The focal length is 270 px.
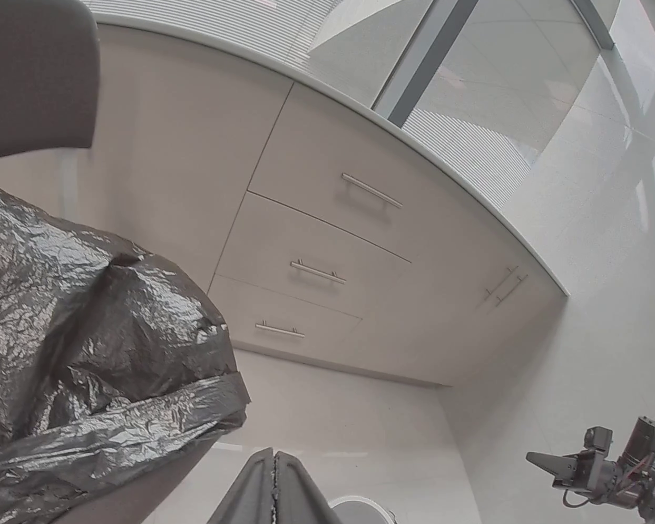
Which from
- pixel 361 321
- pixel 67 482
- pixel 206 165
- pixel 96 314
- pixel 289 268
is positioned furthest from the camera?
pixel 361 321

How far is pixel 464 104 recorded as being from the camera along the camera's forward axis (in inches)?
36.88

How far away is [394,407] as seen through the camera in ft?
3.524

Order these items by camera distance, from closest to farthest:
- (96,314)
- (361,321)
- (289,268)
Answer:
(96,314), (289,268), (361,321)

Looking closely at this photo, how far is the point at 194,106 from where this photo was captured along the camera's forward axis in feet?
1.354

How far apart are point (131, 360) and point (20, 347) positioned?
89 mm

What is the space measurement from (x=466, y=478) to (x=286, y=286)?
118.3 centimetres

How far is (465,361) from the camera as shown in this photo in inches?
43.21

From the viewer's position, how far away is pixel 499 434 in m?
0.936

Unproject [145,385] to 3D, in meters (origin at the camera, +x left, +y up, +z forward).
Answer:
(0.143, -0.096, 0.169)

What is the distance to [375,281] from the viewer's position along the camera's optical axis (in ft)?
2.408

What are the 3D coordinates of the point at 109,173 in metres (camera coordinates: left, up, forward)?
(0.411, 0.195, 0.421)

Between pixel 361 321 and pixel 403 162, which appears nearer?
pixel 403 162

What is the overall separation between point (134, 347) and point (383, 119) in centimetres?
53.2

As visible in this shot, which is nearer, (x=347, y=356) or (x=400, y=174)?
(x=400, y=174)

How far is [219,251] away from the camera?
0.584m

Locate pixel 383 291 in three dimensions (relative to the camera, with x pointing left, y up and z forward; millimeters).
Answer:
(-156, -80, 760)

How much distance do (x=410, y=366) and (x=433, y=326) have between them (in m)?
0.238

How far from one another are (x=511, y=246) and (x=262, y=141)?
0.724 metres

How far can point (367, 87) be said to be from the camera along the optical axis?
886mm

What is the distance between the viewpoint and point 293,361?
0.981m

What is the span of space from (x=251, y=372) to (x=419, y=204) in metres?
0.710

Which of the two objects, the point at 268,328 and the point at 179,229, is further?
the point at 268,328
